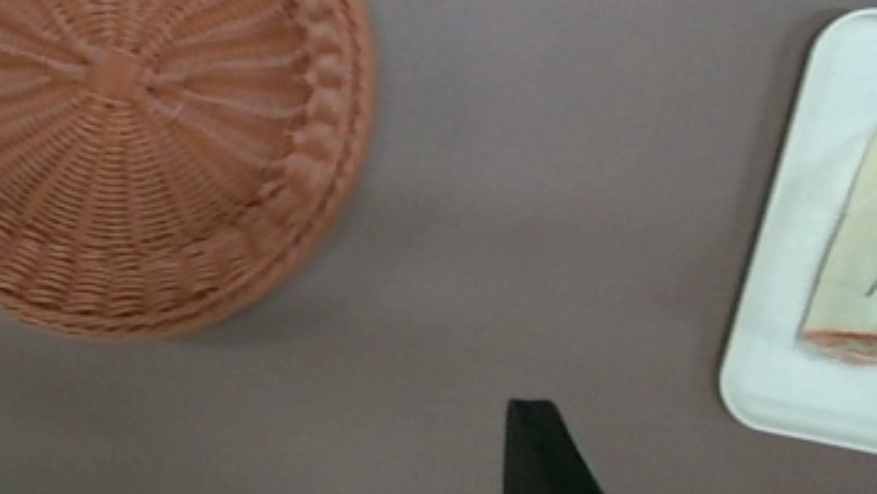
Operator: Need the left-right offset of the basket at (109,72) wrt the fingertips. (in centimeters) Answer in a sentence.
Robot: The lateral shift required before the jaws line up with the basket at (109,72) is 10.1 centimeters to the left.
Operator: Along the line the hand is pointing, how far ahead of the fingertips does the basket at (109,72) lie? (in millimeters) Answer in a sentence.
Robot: The approach-axis offset between the TCP and the basket at (109,72) is 408 millimeters.
